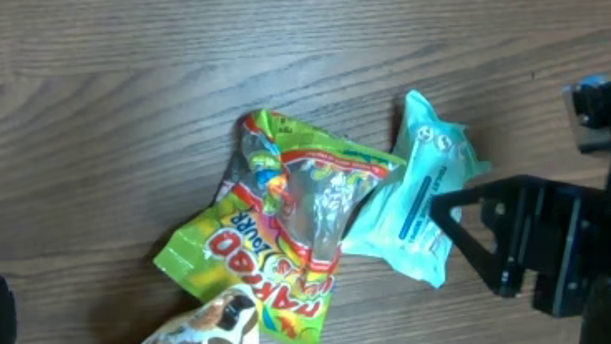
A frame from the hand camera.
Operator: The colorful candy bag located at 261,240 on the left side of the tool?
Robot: yes
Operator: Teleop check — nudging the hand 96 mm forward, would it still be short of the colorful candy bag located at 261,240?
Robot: yes
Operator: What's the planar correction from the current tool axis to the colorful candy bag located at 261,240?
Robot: left by 21 mm and down by 165 mm
